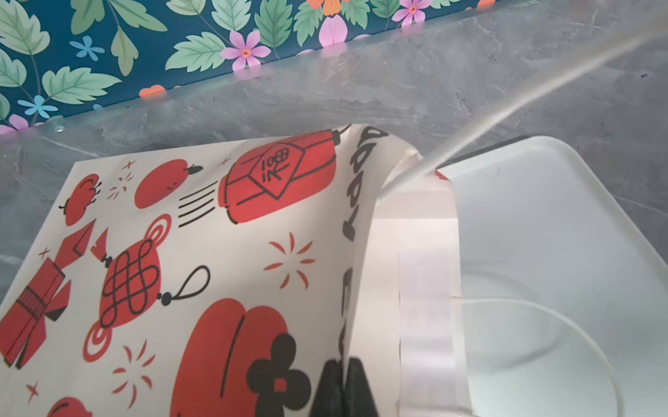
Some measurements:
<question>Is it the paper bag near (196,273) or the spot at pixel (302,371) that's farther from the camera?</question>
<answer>The paper bag near (196,273)</answer>
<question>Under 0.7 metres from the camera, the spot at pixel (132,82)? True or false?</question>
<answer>True</answer>
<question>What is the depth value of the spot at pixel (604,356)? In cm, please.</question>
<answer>27 centimetres</answer>
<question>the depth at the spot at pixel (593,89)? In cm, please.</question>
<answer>40 centimetres</answer>
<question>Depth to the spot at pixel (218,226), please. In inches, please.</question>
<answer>7 inches</answer>
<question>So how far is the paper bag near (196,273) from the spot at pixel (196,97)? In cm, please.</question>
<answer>31 centimetres</answer>
